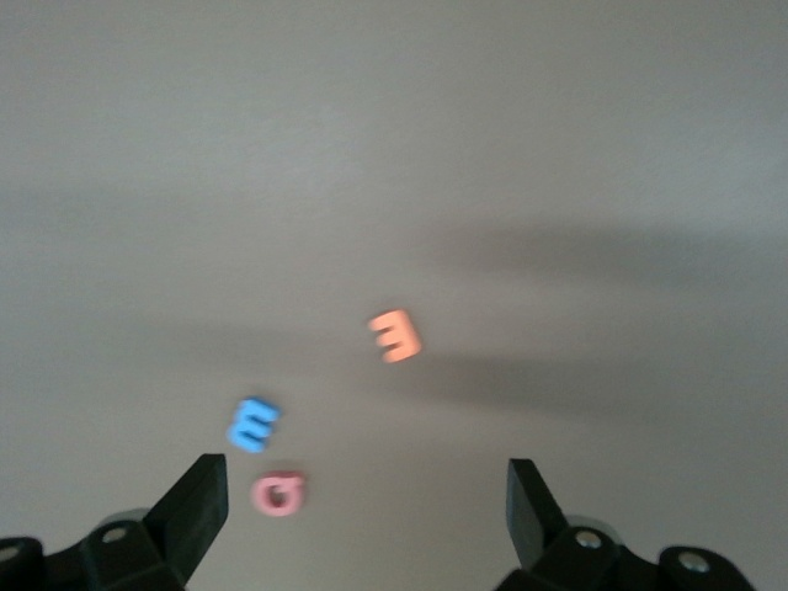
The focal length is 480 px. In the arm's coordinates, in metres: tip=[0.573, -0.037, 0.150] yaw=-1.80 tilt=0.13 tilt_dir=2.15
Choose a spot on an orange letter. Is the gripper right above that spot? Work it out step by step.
Orange letter: at (398, 335)
Spot straight below the gripper: (402, 355)
Offset right in the image ≈ -0.002 m
Offset up in the image ≈ 0.013 m
Image right, in the arm's axes = (cos(yaw), sin(yaw)) = (cos(-1.80), sin(-1.80)) = (-0.227, -0.974)
Image up, in the arm's axes = (-sin(yaw), cos(yaw)) = (0.974, -0.227)
Move = offset right × image right + offset up × image up = -0.002 × (-0.227, -0.974) + 0.013 × (0.974, -0.227) = (0.013, -0.001) m
Goal = tip + move = (0.573, -0.037) + (0.013, -0.001) = (0.586, -0.038) m
Distance to move = √(0.013² + (-0.001)²) = 0.013 m
Lined up (within 0.02 m)? 0.013 < 0.02, so yes
